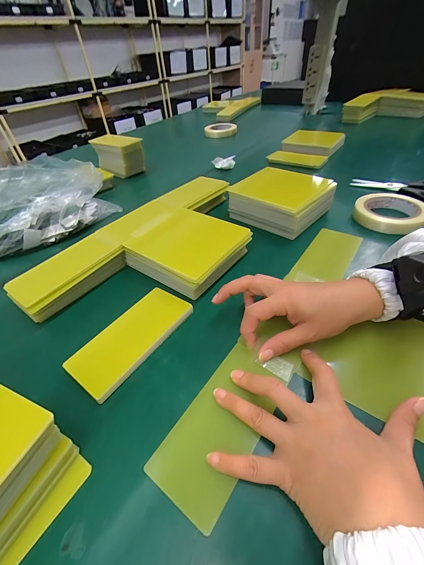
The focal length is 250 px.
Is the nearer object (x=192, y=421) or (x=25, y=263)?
(x=192, y=421)

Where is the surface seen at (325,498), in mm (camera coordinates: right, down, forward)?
(70, 132, 154)

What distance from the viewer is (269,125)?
108.8 cm

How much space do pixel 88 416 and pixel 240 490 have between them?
0.148 m

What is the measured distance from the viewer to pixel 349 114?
87.4 cm

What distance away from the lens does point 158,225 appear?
0.406 meters

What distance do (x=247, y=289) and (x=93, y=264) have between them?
21.4 centimetres

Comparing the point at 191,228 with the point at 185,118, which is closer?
the point at 191,228

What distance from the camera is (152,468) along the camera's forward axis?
20.3 centimetres

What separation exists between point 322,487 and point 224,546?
3.10 inches

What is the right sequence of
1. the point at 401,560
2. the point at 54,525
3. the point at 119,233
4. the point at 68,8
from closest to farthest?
the point at 401,560
the point at 54,525
the point at 119,233
the point at 68,8

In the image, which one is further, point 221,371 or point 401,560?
point 221,371

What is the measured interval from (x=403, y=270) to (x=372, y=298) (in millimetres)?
37

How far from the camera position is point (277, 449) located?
19.5 cm

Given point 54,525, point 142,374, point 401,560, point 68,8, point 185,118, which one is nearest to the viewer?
point 401,560

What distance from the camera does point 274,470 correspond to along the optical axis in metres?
0.185

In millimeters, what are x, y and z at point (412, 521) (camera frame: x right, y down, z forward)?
(106, 127, 133)

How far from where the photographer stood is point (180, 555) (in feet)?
0.552

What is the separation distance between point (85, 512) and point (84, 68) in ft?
9.307

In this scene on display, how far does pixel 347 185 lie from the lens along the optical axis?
21.82 inches

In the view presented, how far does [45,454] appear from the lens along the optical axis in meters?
0.183

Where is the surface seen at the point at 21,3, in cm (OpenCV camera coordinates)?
(-117.7, -172.7, 155.8)

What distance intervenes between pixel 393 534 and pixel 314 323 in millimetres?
149
